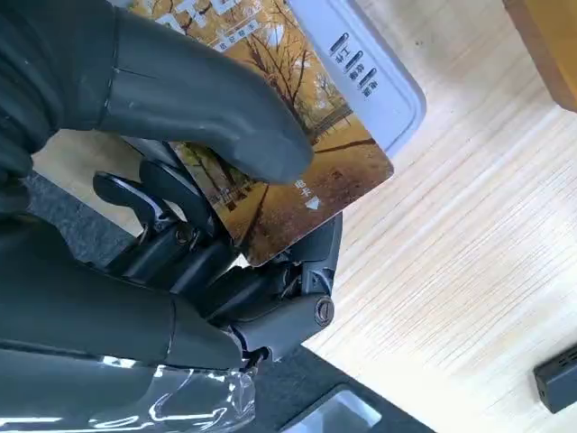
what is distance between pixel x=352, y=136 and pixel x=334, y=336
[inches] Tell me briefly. Just about 7.2 inches.
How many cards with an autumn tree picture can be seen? Just one.
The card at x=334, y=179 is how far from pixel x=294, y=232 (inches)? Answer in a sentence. My estimate is 0.8 inches.
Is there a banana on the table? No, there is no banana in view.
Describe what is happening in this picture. A black robotic hand is holding a card with an autumn tree scene over a pale grey device. They are above a light wooden table, with a brown object near the top right corner and a small black object at the right edge. A dark grey surface shows beyond the table's edge.
